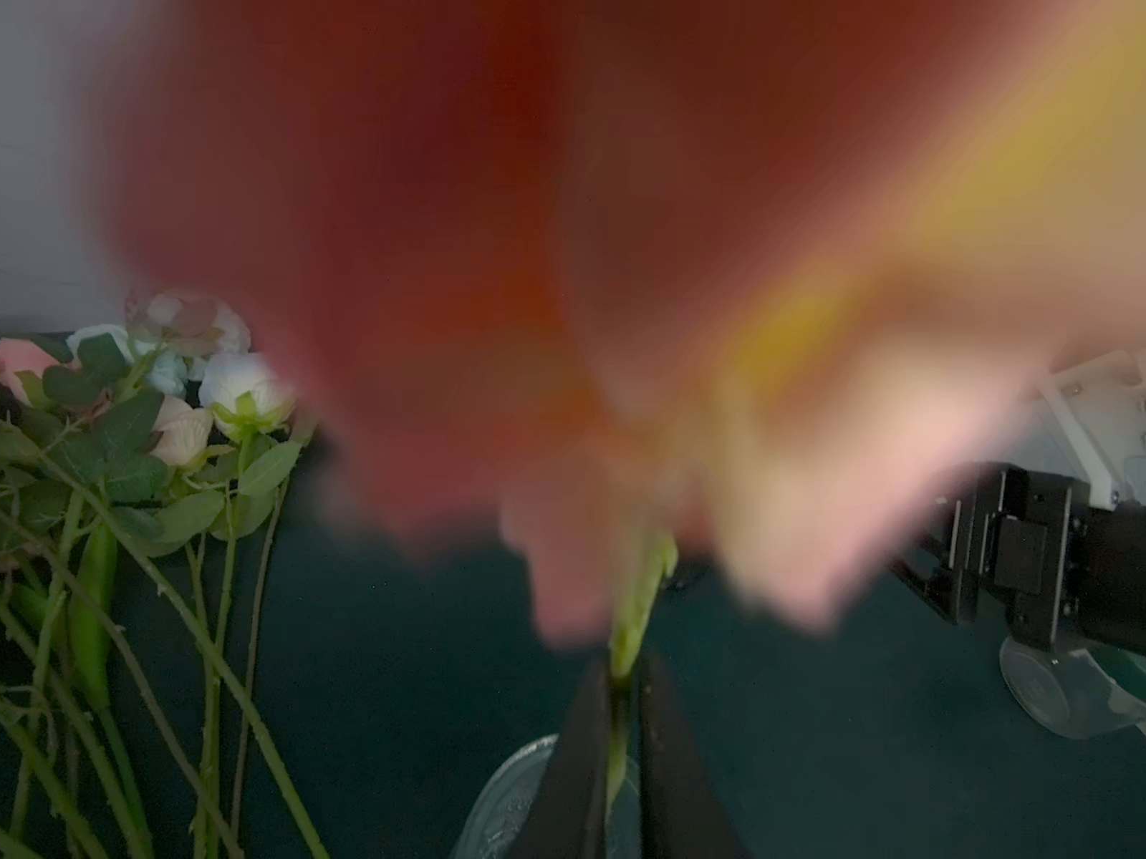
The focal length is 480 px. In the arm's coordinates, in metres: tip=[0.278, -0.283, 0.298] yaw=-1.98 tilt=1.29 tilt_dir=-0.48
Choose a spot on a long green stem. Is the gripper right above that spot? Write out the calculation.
Long green stem: pixel (241, 753)
Going straight down, the gripper lands at: (624, 688)
Error right in the picture ≈ -0.164 m
Error up in the picture ≈ 0.046 m, ignoring height (the point only appears below the landing spot because of the viewpoint)
Picture right, in the arm's axes = (cos(yaw), sin(yaw)) = (cos(-1.98), sin(-1.98)) = (-0.398, -0.917)
Picture up, in the arm's axes = (-sin(yaw), cos(yaw)) = (0.917, -0.398)
Move = error right × picture right + error up × picture up = -0.164 × (-0.398, -0.917) + 0.046 × (0.917, -0.398) = (0.107, 0.132) m
Target = tip + move = (0.278, -0.283) + (0.107, 0.132) = (0.385, -0.151) m
Length of the move = √(0.107² + 0.132²) = 0.170 m
Lined up (within 0.02 m)? 0.170 ≥ 0.02, so no
